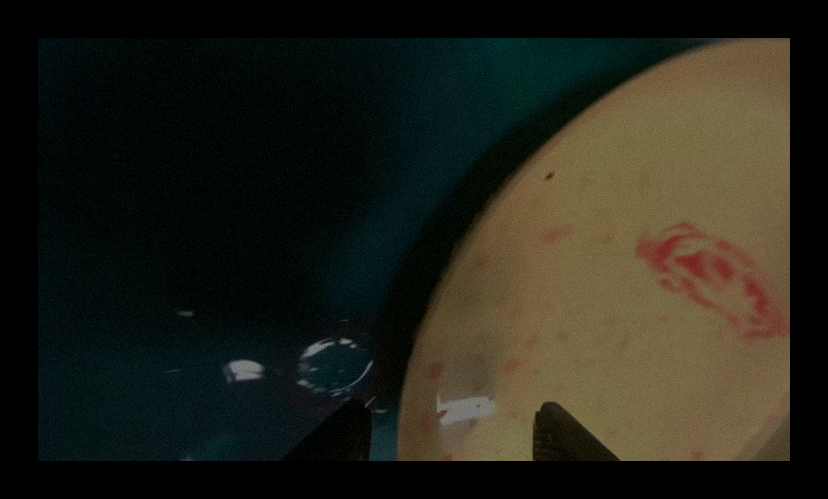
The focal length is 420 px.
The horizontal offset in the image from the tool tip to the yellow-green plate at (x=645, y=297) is 0.063 m right.
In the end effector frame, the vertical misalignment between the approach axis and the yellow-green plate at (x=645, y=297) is 0.005 m up.
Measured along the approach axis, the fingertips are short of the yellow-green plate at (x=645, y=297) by 0.049 m.
